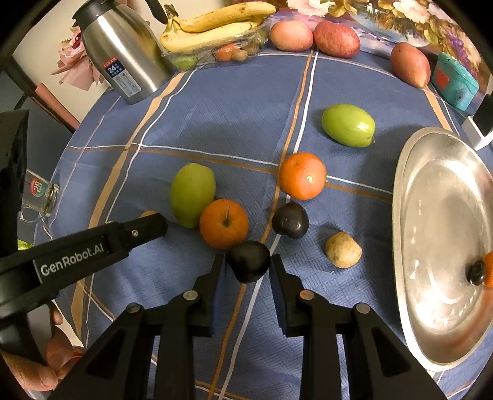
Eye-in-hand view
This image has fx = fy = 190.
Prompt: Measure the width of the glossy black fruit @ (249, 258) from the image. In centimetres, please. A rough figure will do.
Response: About 3 cm

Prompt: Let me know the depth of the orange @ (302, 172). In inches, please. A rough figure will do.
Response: About 5 in

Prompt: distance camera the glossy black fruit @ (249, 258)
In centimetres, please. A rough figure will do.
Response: About 11 cm

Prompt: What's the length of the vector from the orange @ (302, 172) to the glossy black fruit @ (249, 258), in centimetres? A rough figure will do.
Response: About 7 cm

